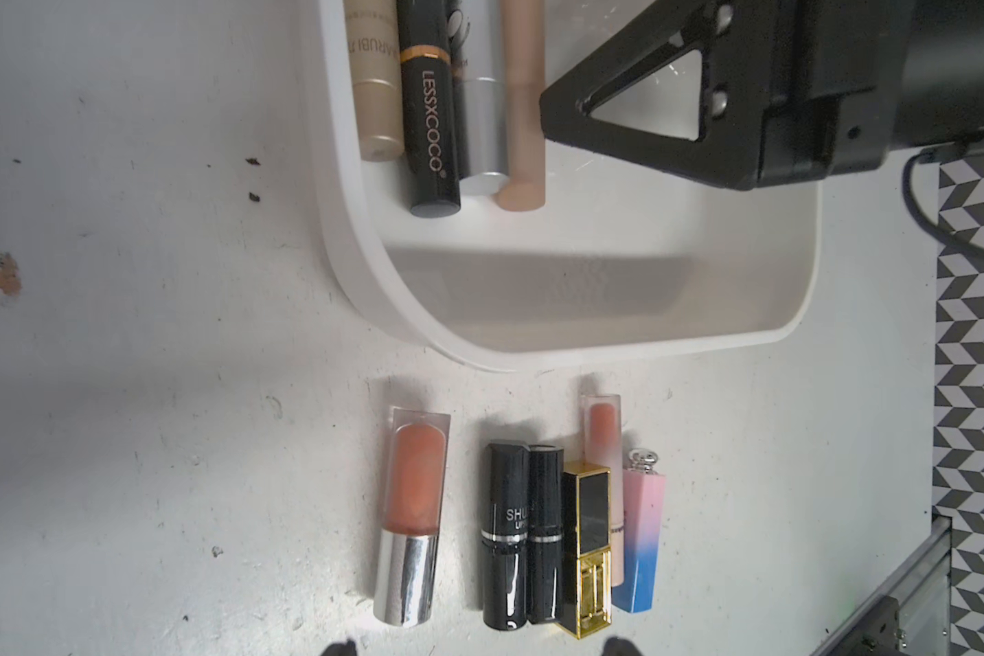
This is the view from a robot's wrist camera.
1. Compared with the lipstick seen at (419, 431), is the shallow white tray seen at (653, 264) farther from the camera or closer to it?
farther
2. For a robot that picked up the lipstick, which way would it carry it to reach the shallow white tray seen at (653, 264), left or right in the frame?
right
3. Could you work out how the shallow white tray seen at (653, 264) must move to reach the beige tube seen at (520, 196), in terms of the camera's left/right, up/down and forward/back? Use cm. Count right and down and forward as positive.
(-8.7, -1.0, -7.0)
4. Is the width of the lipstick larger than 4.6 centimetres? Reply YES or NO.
NO
